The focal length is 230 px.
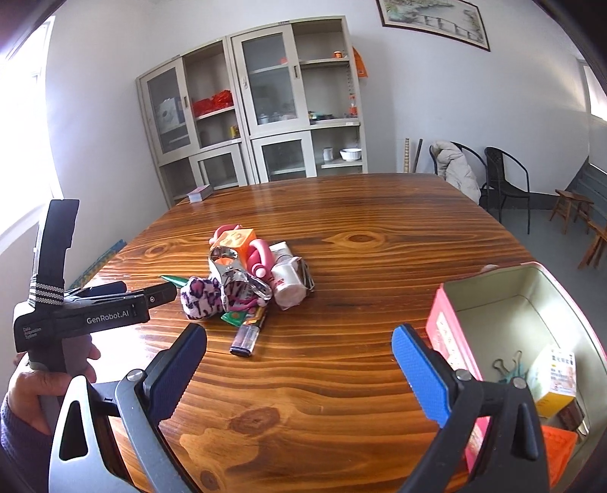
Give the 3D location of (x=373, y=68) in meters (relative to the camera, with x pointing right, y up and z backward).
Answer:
(0.603, 1.537, -1.318)

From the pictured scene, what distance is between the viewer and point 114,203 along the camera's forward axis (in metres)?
1.13

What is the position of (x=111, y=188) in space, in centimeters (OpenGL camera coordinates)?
(-119.6, 46.5, -109.6)

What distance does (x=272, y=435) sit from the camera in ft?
0.48

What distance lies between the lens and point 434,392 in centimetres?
6.7

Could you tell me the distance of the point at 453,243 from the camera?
31.9 cm

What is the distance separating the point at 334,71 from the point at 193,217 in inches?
61.38

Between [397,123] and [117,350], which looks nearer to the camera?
[117,350]

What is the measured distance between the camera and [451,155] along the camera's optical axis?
4.460 ft

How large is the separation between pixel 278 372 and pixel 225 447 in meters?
0.09

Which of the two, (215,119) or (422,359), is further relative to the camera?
(215,119)

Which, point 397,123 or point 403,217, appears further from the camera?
point 397,123

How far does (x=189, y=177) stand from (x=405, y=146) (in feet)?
5.93

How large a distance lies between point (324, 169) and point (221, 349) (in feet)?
5.38

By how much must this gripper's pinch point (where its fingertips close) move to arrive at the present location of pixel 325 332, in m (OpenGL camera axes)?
(0.027, -0.035, -0.099)

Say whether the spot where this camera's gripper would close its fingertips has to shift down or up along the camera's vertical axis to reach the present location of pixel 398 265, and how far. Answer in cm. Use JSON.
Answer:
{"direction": "up", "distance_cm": 3.1}

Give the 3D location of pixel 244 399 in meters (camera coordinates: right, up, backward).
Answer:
(-0.047, -0.121, -0.176)

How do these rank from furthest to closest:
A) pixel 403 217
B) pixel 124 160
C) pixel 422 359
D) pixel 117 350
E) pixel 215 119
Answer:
pixel 215 119 > pixel 124 160 > pixel 403 217 > pixel 117 350 > pixel 422 359

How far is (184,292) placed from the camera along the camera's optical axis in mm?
247

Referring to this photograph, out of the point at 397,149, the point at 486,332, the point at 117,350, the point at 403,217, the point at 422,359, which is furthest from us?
the point at 397,149

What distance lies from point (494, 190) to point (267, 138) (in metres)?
2.11

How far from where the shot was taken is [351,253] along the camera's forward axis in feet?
1.12

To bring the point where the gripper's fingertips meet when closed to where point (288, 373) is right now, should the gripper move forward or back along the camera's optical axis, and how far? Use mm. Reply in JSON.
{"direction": "forward", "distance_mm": 66}

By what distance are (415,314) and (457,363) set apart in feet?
0.31

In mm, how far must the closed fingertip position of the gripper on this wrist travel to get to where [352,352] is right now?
102

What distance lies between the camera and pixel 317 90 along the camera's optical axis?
1.40 m

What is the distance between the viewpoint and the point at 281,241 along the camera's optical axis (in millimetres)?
399
